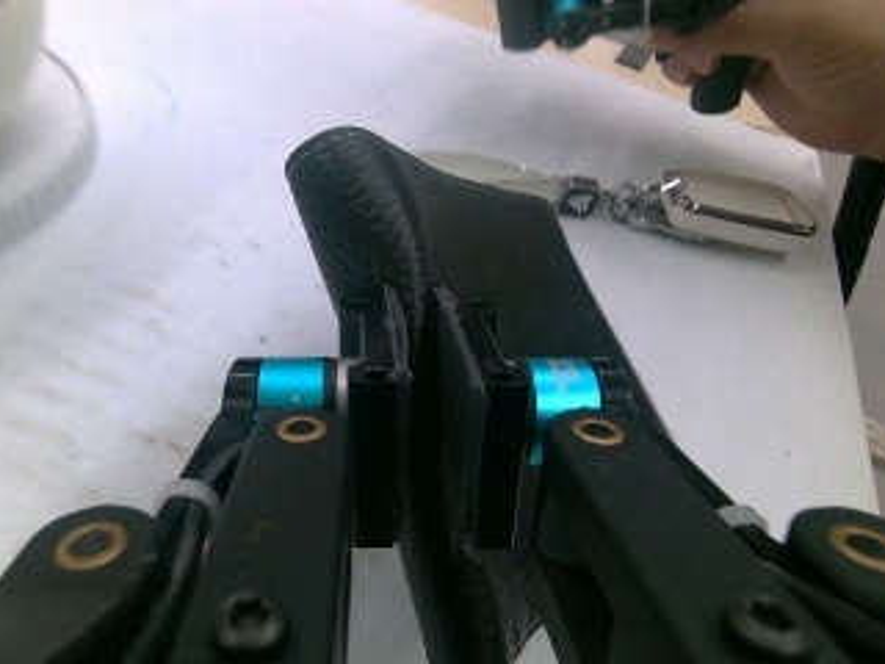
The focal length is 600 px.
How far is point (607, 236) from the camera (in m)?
0.26
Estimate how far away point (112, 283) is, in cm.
20.1
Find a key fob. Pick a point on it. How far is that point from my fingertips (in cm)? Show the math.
Where the fingertips would meet: pixel (411, 371), depth ≈ 11.4 cm
Key fob: pixel (739, 211), depth ≈ 25.4 cm
Forward = object depth - fingertip depth = 25.4 - 11.4 = 14.0 cm
Right of the fingertips ≈ 15.2 cm
Down from the fingertips ≈ -5.9 cm
Straight-line distance = sqrt(forward^2 + right^2 + down^2) = sqrt(14.0^2 + 15.2^2 + (-5.9)^2) = 21.5 cm
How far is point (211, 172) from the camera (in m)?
0.25
